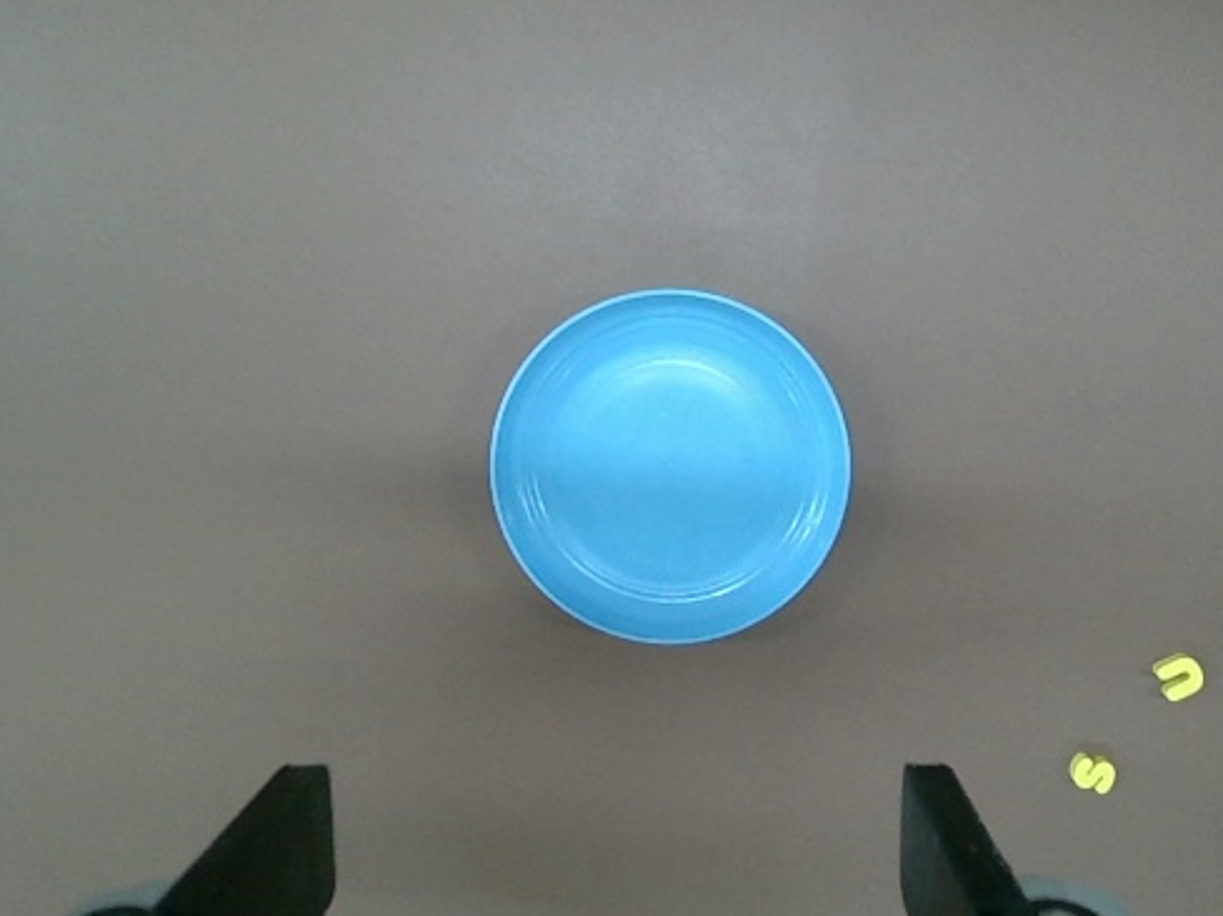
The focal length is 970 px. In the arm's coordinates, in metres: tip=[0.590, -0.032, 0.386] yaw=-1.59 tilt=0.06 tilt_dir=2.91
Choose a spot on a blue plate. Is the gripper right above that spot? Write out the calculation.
Blue plate: pixel (669, 451)
Where the gripper would land: (672, 426)
Error right in the picture ≈ -0.002 m
Error up in the picture ≈ -0.014 m
Picture right, in the arm's axes = (cos(yaw), sin(yaw)) = (cos(-1.59), sin(-1.59)) = (-0.019, -1.000)
Picture up, in the arm's axes = (-sin(yaw), cos(yaw)) = (1.000, -0.019)
Move = error right × picture right + error up × picture up = -0.002 × (-0.019, -1.000) + (-0.014) × (1.000, -0.019) = (-0.014, 0.002) m
Goal = tip + move = (0.590, -0.032) + (-0.014, 0.002) = (0.576, -0.030) m
Length of the move = √((-0.014)² + 0.002²) = 0.014 m
Lined up (within 0.02 m)? 0.014 < 0.02, so yes
